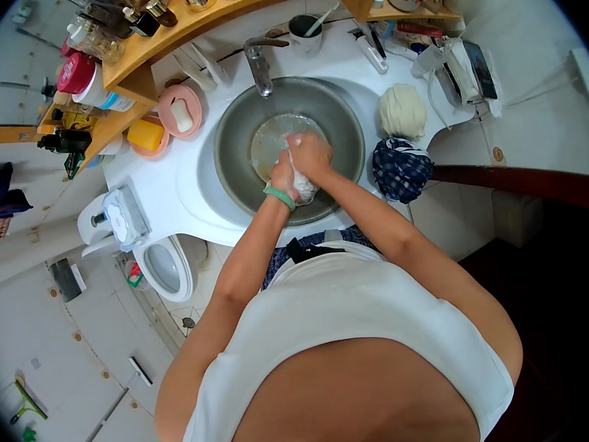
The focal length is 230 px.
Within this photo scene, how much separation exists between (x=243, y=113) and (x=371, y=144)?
351mm

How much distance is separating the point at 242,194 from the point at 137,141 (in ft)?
1.129

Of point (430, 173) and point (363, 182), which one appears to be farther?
point (363, 182)

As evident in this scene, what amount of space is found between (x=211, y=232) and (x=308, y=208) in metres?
0.272

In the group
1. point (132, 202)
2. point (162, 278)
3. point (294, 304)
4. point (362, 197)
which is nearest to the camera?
point (294, 304)

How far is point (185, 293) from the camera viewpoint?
1157 millimetres

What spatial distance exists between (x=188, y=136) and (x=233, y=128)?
12.4cm

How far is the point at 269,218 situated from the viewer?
1.372 ft

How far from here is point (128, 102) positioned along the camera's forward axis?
30.9 cm

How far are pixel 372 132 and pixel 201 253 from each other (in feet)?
4.149

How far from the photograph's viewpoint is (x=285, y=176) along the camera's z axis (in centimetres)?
43.4

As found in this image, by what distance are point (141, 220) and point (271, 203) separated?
426 millimetres

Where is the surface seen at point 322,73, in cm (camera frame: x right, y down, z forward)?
(7.3, -36.1, 46.9)

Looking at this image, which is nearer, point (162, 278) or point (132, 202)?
point (132, 202)

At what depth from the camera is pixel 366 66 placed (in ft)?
1.553

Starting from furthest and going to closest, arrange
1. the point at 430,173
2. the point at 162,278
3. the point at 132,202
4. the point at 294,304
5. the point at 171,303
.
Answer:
the point at 171,303
the point at 162,278
the point at 132,202
the point at 430,173
the point at 294,304

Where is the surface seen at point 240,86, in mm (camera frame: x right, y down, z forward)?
(-129, -333, 477)

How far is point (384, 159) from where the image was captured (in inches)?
18.39

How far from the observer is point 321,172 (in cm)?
43.4

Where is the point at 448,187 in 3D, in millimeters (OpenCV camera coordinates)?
(1118, -237, 1347)

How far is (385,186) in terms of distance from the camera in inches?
19.51

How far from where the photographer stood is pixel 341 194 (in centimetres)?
41.4

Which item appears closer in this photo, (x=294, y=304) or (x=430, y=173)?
(x=294, y=304)
